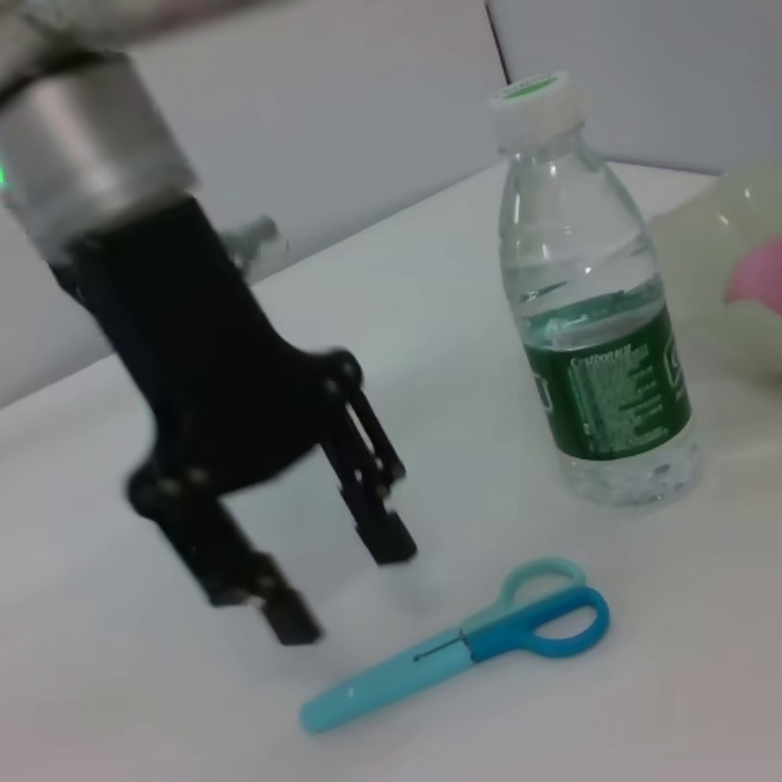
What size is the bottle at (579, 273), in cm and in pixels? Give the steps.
Actual span ≈ 18.0 cm
Edge pixels: (533, 77), (635, 505)
Span in pixels = √((635 - 533)² + (505 - 77)²) = 440 px
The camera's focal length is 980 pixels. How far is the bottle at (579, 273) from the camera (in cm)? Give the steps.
Distance = focal length × actual span / span in pixels = 980 × 18.0 / 440 = 40.1 cm
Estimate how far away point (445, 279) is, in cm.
73.2
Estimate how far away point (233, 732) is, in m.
0.392
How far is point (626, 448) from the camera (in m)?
0.404
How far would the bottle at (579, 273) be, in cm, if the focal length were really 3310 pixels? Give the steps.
Distance = focal length × actual span / span in pixels = 3310 × 18.0 / 440 = 135.4 cm
